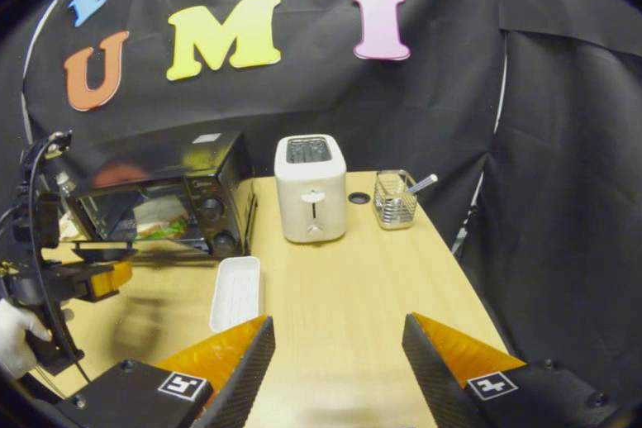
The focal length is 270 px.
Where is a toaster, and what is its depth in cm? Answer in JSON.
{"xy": [310, 187], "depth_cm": 43.7}
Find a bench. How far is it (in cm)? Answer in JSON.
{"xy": [335, 328], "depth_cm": 35.3}
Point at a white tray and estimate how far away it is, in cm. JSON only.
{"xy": [237, 292], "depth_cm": 39.2}
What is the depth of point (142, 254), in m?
0.435
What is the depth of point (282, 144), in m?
0.542
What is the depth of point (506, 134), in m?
0.687
